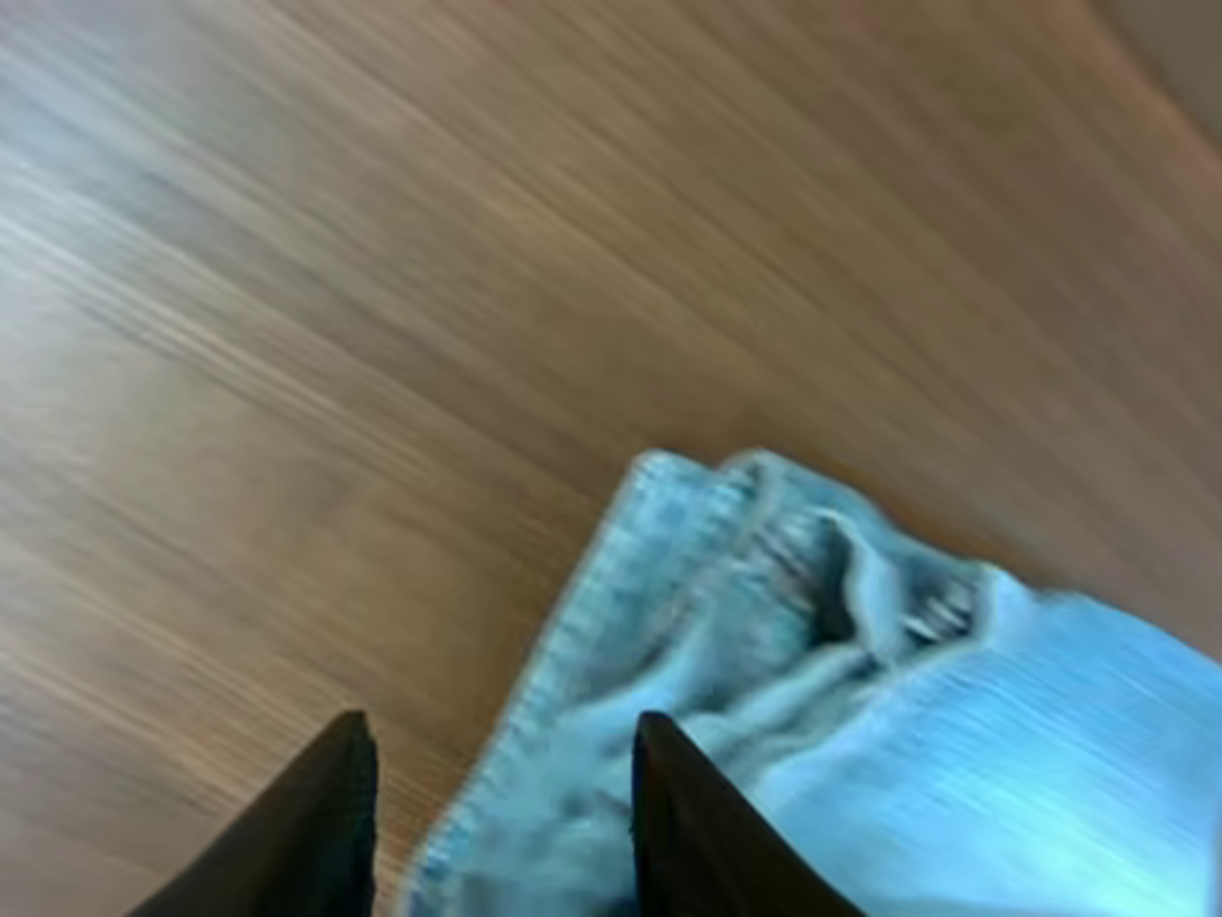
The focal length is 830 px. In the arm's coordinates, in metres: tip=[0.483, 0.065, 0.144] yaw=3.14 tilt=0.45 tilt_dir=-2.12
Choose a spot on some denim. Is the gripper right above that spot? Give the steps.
Denim: at (994, 750)
Going straight down, the gripper lands at: (381, 533)
Offset right in the picture ≈ 0.208 m
Offset up in the picture ≈ -0.080 m
Picture right, in the arm's axes = (cos(yaw), sin(yaw)) = (cos(3.14), sin(3.14)) = (-1.000, 0.002)
Picture up, in the arm's axes = (-sin(yaw), cos(yaw)) = (-0.002, -1.000)
Move = offset right × picture right + offset up × picture up = 0.208 × (-1.000, 0.002) + (-0.080) × (-0.002, -1.000) = (-0.208, 0.080) m
Target = tip + move = (0.483, 0.065) + (-0.208, 0.080) = (0.275, 0.145) m
Length of the move = √((-0.208)² + 0.080²) = 0.223 m
Lined up (within 0.02 m)? 0.223 ≥ 0.02, so no
